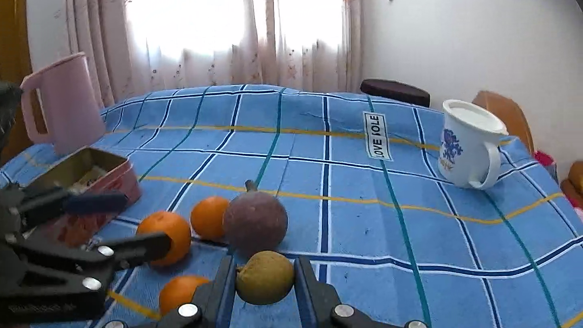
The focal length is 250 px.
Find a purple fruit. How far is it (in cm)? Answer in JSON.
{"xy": [254, 220], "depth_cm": 16.9}
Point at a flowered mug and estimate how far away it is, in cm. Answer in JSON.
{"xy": [462, 164], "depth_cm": 23.9}
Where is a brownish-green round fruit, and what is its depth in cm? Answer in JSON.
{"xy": [265, 280], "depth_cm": 10.8}
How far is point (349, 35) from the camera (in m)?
1.775
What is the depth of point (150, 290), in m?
0.167
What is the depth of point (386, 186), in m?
0.258
